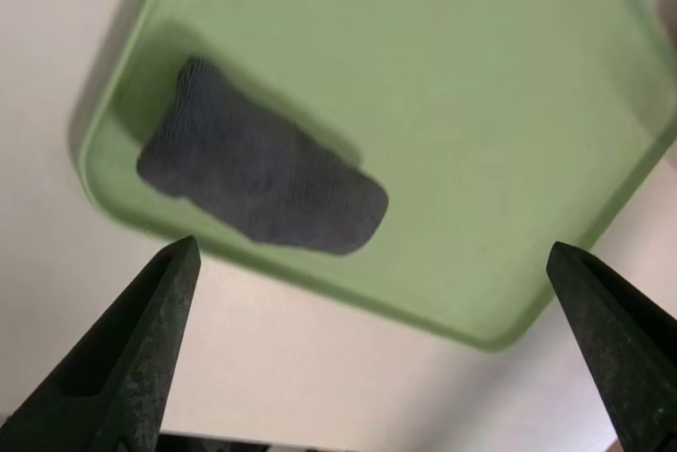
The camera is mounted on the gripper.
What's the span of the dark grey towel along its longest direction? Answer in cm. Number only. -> 11.8
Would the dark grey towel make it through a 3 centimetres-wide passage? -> No.
